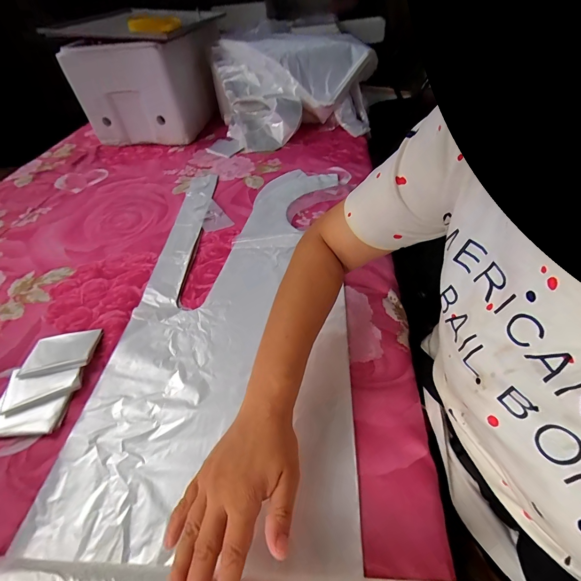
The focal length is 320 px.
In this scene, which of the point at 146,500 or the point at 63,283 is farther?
the point at 63,283

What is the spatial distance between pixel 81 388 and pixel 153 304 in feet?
0.47

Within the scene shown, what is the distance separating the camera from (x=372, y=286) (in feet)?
1.55

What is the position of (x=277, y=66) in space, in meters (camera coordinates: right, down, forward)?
(-0.035, -0.598, 0.842)

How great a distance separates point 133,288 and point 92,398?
18.2cm

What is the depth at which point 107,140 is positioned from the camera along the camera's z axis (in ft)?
2.95

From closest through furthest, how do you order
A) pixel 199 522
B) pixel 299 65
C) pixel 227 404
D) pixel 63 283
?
pixel 199 522
pixel 227 404
pixel 63 283
pixel 299 65

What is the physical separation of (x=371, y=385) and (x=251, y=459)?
173 mm

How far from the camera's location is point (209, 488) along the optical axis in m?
0.25

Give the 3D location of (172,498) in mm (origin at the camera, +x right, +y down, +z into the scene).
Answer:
(-112, 197, 299)

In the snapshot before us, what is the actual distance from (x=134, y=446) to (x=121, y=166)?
0.72 meters

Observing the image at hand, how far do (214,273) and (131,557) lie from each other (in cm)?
36.0

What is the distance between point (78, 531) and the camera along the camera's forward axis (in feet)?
0.94

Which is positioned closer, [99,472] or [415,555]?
[415,555]

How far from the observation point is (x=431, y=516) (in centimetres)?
28.3

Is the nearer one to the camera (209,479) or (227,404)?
(209,479)

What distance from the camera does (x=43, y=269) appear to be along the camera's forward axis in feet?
1.78

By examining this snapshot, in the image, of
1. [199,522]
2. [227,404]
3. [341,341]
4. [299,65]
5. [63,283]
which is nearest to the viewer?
[199,522]

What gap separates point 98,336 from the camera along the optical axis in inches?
16.94

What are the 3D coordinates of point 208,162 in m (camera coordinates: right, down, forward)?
(-0.209, -0.323, 0.798)

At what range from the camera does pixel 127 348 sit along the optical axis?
16.40 inches

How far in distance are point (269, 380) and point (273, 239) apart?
11.84 inches

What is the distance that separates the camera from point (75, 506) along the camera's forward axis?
29.9 centimetres
